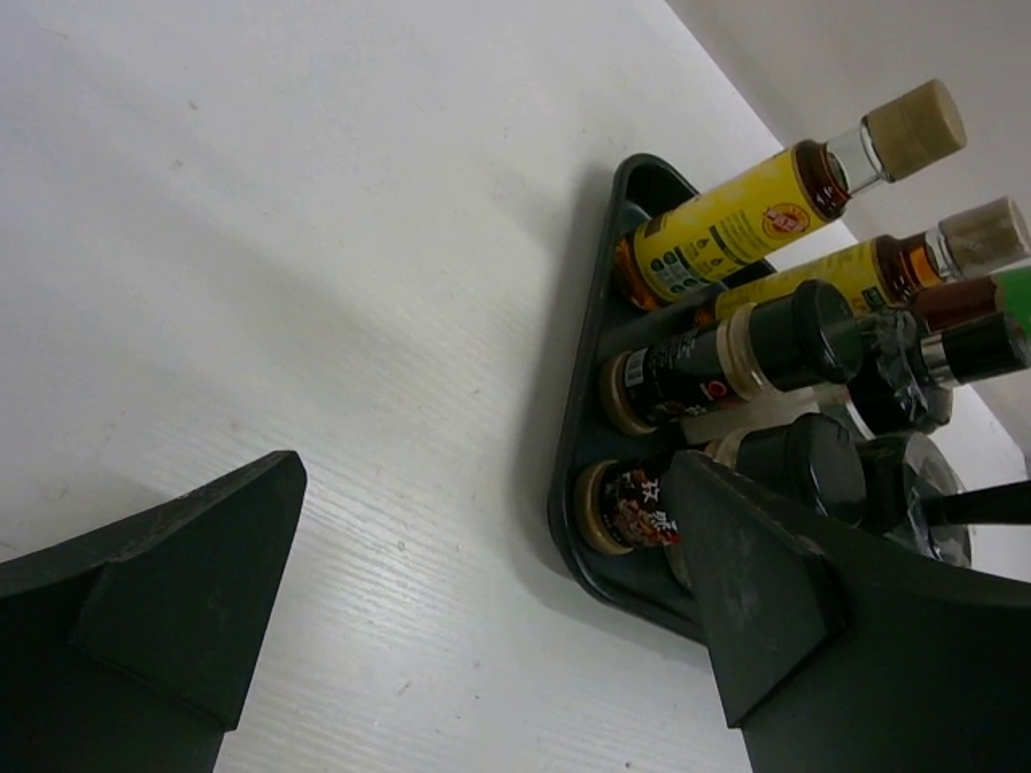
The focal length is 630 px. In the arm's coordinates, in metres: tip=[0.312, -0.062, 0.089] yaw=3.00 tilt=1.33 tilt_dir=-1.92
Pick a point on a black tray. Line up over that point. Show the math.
Black tray: pixel (624, 330)
Spot straight below the gripper: (339, 513)
Gap right in the image ≈ 0.143 m
Gap up in the image ≈ 0.109 m
Image right, in the arm's axes = (cos(yaw), sin(yaw)) = (cos(3.00), sin(3.00)) = (-0.990, 0.141)
Image up, in the arm's axes = (-sin(yaw), cos(yaw)) = (-0.141, -0.990)
Move = gap right × image right + gap up × image up = 0.143 × (-0.990, 0.141) + 0.109 × (-0.141, -0.990) = (-0.157, -0.088) m
New position = tip + move = (0.312, -0.062) + (-0.157, -0.088) = (0.155, -0.150) m
Distance to move = √((-0.157)² + (-0.088)²) = 0.180 m
Lined up to begin with (within 0.02 m)? 0.180 ≥ 0.02, so no
